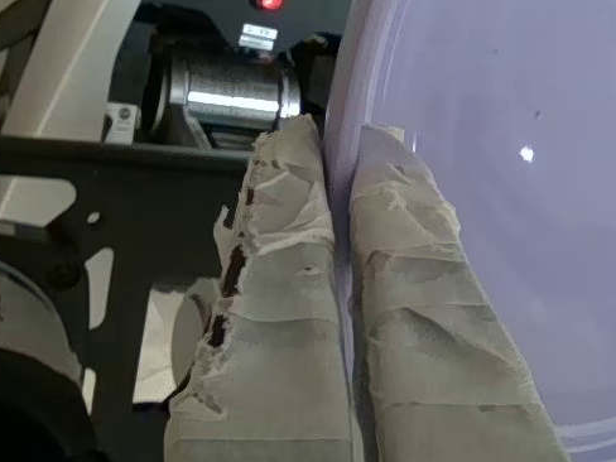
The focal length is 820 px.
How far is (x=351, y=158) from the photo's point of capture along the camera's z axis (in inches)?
5.13

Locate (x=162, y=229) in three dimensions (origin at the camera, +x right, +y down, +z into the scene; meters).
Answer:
(-0.053, -0.001, 0.297)

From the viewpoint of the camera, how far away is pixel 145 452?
33.0cm

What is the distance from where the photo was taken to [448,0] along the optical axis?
5.82 inches

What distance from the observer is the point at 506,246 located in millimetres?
183

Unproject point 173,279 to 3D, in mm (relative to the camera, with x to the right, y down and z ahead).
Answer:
(-51, 18, 306)

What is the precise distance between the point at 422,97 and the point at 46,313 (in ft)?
0.491

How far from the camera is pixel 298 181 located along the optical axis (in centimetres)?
12.3

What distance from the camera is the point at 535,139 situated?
6.95 inches

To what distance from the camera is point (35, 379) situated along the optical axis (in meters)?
0.208

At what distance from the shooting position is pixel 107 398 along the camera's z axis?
0.314 m

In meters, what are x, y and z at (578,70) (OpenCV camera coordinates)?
(0.056, -0.034, 0.174)

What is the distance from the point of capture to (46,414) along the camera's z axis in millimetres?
204
